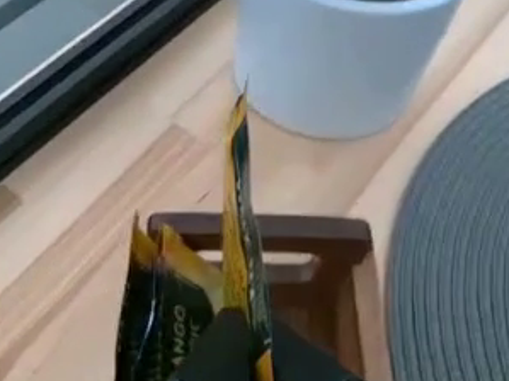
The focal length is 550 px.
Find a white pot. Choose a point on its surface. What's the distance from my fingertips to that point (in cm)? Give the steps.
Where the fingertips would meet: at (247, 338), depth ≈ 11.0 cm
White pot: at (334, 51), depth ≈ 22.1 cm
Forward = object depth - fingertip depth = 22.1 - 11.0 = 11.1 cm
Right of the fingertips ≈ 4.5 cm
Down from the fingertips ≈ -9.5 cm
Distance = sqrt(forward^2 + right^2 + down^2) = sqrt(11.1^2 + 4.5^2 + (-9.5)^2) = 15.3 cm
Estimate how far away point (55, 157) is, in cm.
25.7
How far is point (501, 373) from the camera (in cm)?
20.9
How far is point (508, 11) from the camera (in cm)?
31.4
